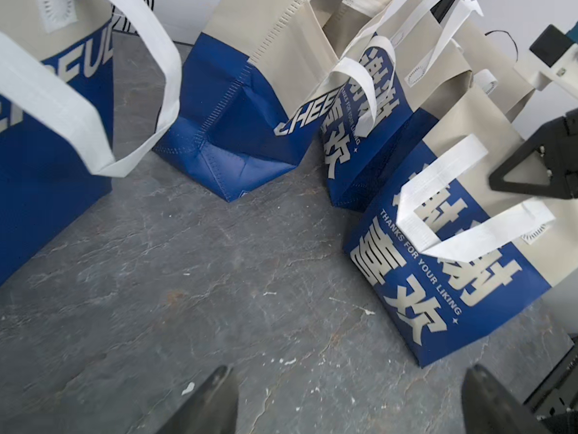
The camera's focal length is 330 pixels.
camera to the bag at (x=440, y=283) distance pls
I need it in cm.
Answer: 35.5 centimeters.
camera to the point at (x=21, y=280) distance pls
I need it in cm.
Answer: 33.1 centimeters.
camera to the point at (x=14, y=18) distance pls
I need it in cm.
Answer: 18.9 centimeters.
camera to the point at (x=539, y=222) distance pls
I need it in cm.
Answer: 27.6 centimeters.
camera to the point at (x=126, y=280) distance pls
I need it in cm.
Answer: 35.7 centimeters.
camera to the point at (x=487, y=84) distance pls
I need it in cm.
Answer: 46.0 centimeters.
